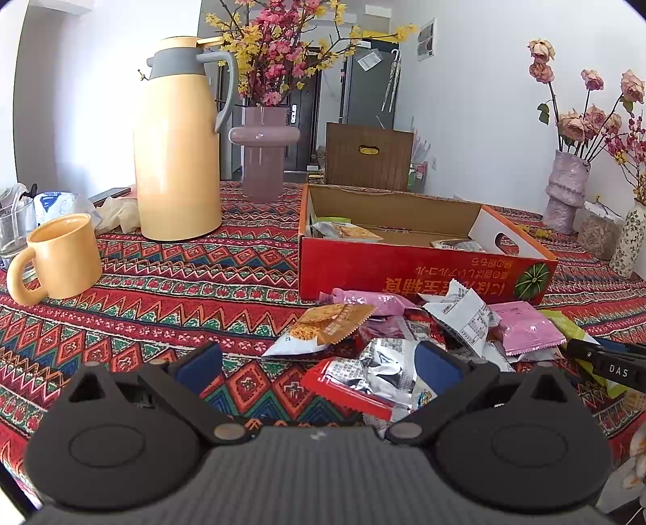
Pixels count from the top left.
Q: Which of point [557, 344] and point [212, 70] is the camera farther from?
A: point [212, 70]
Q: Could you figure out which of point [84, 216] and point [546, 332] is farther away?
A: point [84, 216]
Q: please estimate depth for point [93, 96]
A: 206.7 cm
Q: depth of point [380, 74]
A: 262.0 cm
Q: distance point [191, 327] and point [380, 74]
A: 323.2 cm
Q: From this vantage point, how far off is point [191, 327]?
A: 25.3 cm
